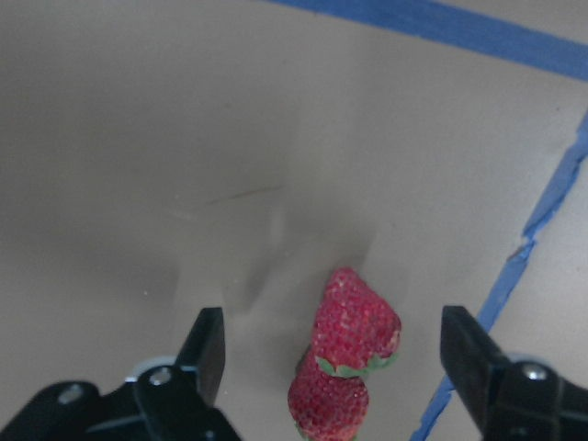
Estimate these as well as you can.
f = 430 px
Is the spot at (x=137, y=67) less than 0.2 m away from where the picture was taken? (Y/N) Y.
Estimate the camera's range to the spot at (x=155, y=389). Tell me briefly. Around 0.099 m.
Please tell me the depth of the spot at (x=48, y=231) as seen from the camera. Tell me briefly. The spot at (x=48, y=231) sits about 0.138 m away.
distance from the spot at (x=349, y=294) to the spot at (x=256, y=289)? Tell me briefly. Estimated: 0.035 m.
